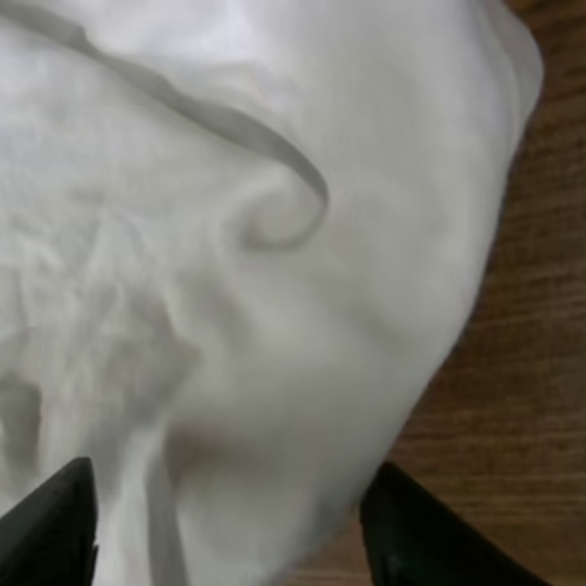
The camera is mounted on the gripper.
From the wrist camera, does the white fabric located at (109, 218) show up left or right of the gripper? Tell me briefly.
Easy: left.
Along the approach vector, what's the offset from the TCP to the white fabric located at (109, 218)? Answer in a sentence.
It's 4.3 cm.
